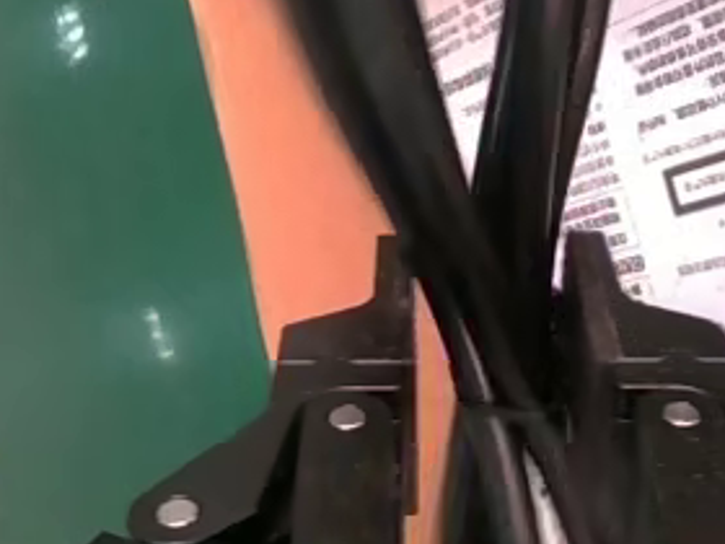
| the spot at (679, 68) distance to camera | 0.210 meters |
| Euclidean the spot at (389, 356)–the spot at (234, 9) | 0.145 meters |
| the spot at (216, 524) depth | 0.105 meters |
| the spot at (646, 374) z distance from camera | 0.129 meters |
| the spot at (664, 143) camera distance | 0.216 meters |
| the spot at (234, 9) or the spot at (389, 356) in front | The spot at (389, 356) |
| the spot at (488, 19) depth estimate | 0.241 meters |
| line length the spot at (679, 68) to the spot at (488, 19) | 0.048 meters |
